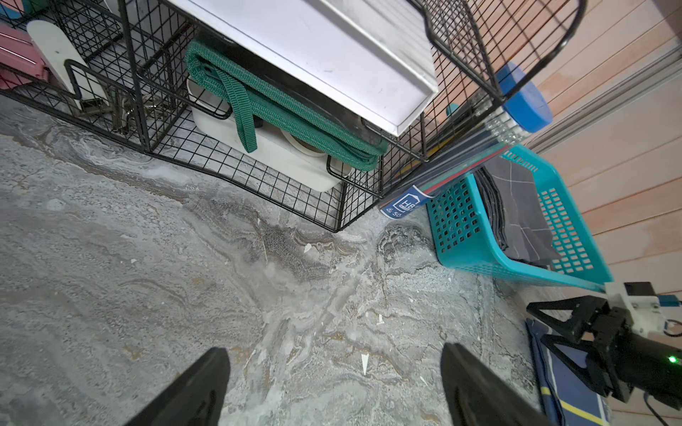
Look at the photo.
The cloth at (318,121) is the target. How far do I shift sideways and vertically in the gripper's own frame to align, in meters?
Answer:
To center the cloth at (318,121) on the tool axis, the gripper moves 0.015 meters to the left and 0.064 meters up.
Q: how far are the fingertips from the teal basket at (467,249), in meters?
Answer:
I'd put it at 0.276 meters.
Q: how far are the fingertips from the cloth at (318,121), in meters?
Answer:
I'd put it at 0.162 meters.
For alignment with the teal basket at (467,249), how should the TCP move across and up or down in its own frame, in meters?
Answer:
It's 0.172 meters to the right and 0.089 meters down in the gripper's frame.
